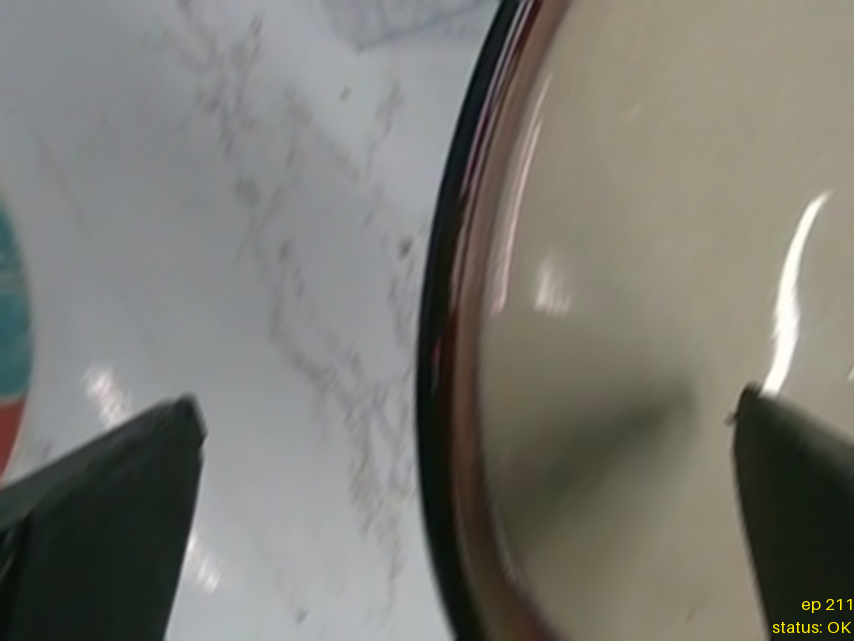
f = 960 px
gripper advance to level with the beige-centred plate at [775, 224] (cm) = 4
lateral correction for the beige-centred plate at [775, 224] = right
